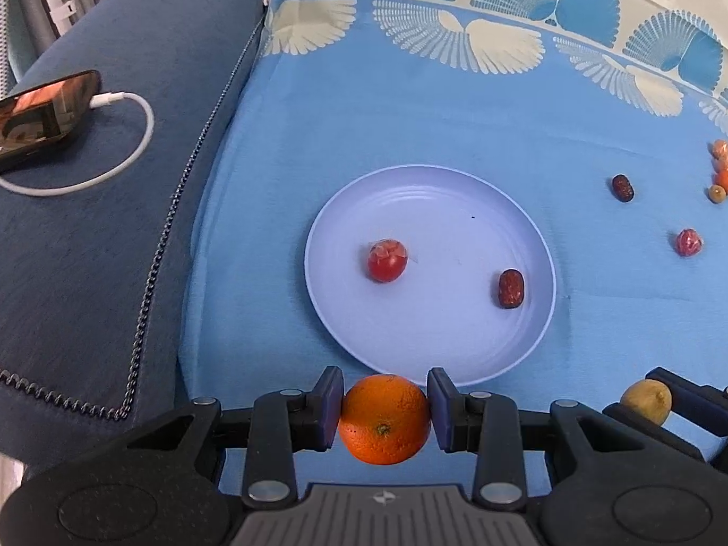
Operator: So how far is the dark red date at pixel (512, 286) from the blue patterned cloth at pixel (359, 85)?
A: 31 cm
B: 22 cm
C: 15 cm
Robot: A
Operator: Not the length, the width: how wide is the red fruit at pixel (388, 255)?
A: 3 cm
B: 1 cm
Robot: A
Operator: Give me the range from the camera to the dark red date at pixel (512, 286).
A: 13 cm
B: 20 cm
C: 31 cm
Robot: C
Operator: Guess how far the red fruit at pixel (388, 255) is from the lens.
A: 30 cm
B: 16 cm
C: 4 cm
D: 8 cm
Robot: A
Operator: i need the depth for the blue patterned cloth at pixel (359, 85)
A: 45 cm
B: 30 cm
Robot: A
